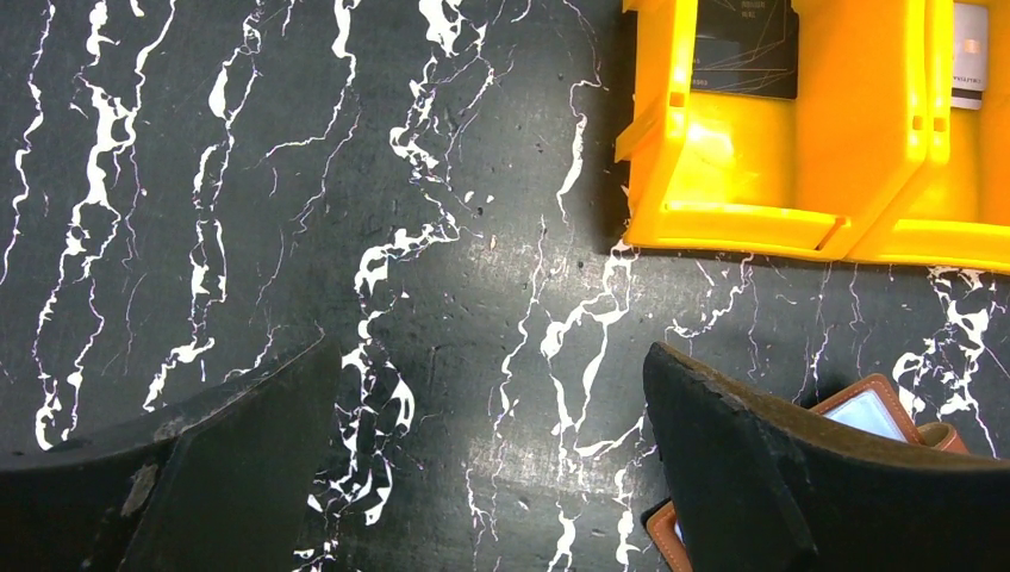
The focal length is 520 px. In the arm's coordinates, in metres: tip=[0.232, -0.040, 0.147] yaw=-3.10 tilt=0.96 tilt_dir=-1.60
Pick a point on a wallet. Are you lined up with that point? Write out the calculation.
Wallet: pixel (864, 405)
Where the gripper would land, going straight down: (465, 342)
Offset right in the picture ≈ 0.217 m
Offset up in the picture ≈ -0.035 m
Picture right, in the arm's axes = (cos(yaw), sin(yaw)) = (cos(-3.10), sin(-3.10)) = (-0.999, -0.042)
Picture up, in the arm's axes = (-sin(yaw), cos(yaw)) = (0.042, -0.999)
Move = offset right × picture right + offset up × picture up = 0.217 × (-0.999, -0.042) + (-0.035) × (0.042, -0.999) = (-0.218, 0.026) m
New position = tip + move = (0.232, -0.040) + (-0.218, 0.026) = (0.014, -0.014) m
Length of the move = √((-0.218)² + 0.026²) = 0.220 m
Lined up (within 0.02 m)? 0.220 ≥ 0.02, so no
